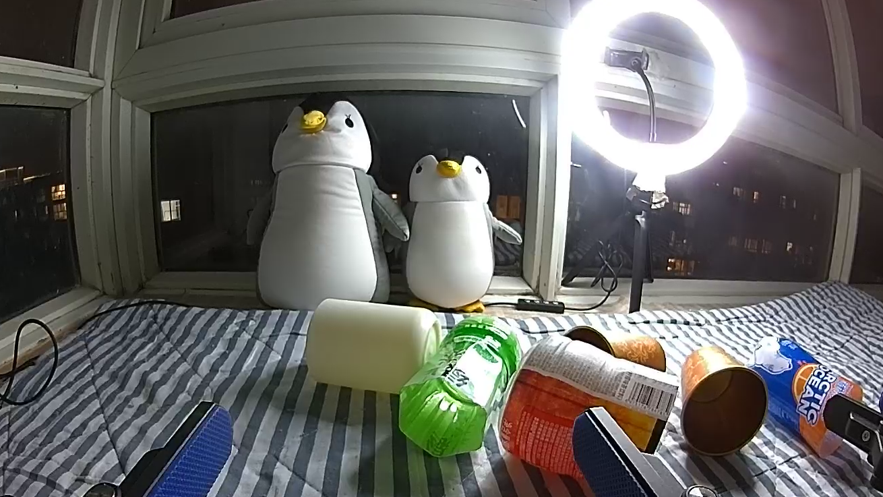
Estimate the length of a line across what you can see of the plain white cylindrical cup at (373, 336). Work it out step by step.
Real size ≈ 6.9 cm
Edges: (368, 389), (377, 304)
Size in the image = sqrt((377 - 368)^2 + (389 - 304)^2) = 85 px
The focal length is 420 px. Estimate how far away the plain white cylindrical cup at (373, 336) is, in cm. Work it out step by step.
Distance from the camera = focal length * real size / size in the image = 420 * 6.9 / 85 = 34.1 cm
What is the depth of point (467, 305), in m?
0.564
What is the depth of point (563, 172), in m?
0.563
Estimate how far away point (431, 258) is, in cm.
53.5
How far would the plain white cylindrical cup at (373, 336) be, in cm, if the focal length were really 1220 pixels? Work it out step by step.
Distance from the camera = focal length * real size / size in the image = 1220 * 6.9 / 85 = 99.0 cm
